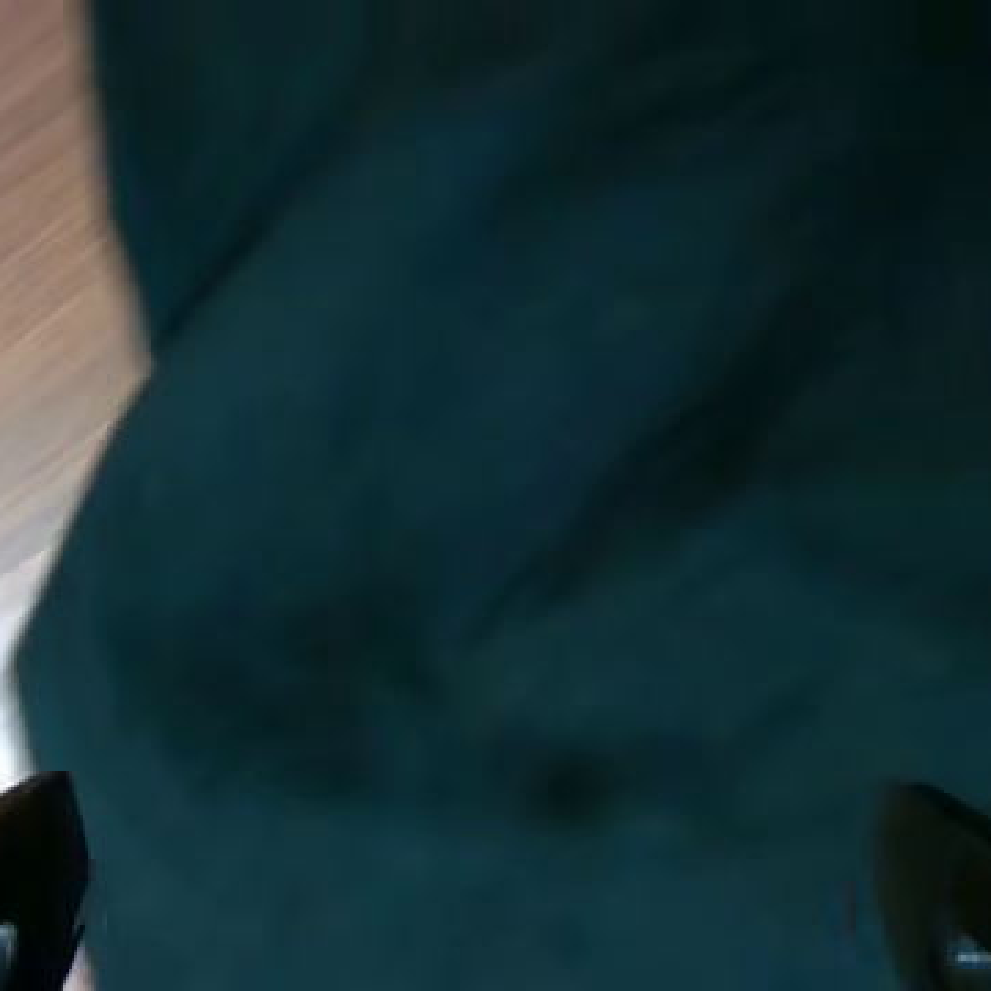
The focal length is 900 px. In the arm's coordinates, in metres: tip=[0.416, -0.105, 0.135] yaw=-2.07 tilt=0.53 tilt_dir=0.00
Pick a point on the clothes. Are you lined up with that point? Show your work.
Clothes: at (670, 469)
Going straight down, the gripper lands at: (648, 645)
Error right in the image ~ 0.006 m
Error up in the image ~ 0.045 m
Image right, in the arm's axes = (cos(yaw), sin(yaw)) = (cos(-2.07), sin(-2.07)) = (-0.479, -0.878)
Image up, in the arm's axes = (-sin(yaw), cos(yaw)) = (0.878, -0.479)
Move = error right * image right + error up * image up = 0.006 * (-0.479, -0.878) + 0.045 * (0.878, -0.479) = (0.037, -0.027) m
Target = tip + move = (0.416, -0.105) + (0.037, -0.027) = (0.453, -0.132) m
Length of the move = sqrt(0.037**2 + (-0.027)**2) = 0.046 m
Lined up (within 0.02 m)? 0.046 >= 0.02, so no
